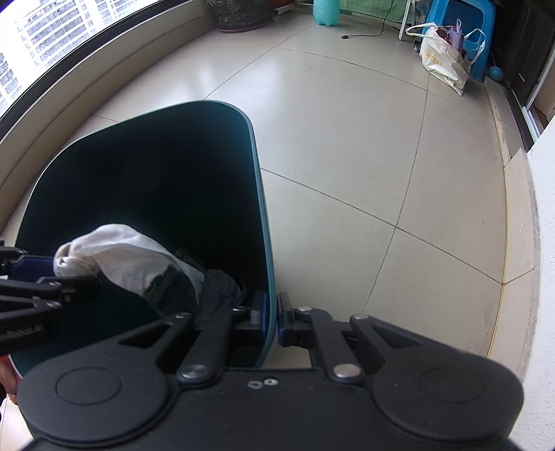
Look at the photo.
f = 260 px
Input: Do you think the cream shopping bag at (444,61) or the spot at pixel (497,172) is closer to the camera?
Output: spot at pixel (497,172)
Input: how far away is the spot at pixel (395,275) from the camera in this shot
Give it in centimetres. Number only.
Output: 39.7
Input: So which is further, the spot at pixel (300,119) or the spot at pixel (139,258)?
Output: spot at pixel (300,119)
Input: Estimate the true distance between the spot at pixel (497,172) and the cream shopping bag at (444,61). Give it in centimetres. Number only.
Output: 44.8
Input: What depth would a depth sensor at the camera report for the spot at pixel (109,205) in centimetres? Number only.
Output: 22.2
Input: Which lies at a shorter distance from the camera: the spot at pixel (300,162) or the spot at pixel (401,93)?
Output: spot at pixel (300,162)
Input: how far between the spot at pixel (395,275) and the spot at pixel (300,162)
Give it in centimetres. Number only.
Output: 28.3
